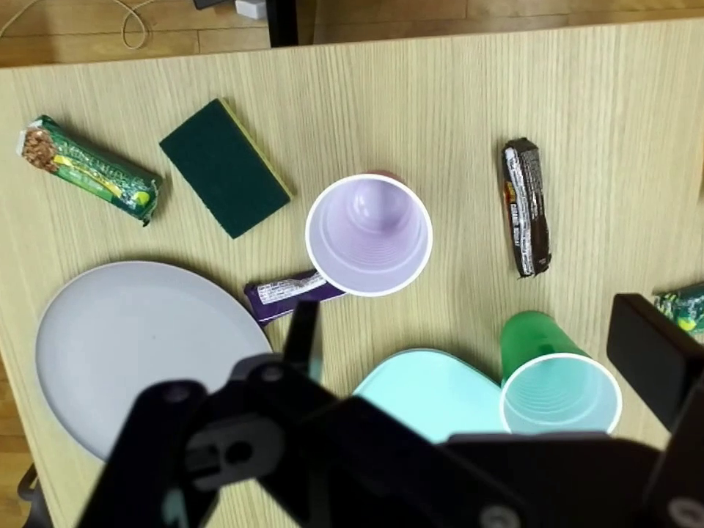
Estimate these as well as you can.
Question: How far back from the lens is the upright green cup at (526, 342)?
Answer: Approximately 46.4 centimetres

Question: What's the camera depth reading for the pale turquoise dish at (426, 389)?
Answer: Approximately 55.1 centimetres

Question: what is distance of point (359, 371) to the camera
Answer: Approximately 55.5 centimetres

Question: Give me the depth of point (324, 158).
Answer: Approximately 49.3 centimetres

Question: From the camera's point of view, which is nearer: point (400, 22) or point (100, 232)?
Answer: Point (100, 232)

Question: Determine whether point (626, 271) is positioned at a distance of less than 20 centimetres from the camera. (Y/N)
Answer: N

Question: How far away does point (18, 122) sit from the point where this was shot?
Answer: Approximately 51.5 centimetres

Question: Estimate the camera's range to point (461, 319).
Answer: Approximately 52.5 centimetres

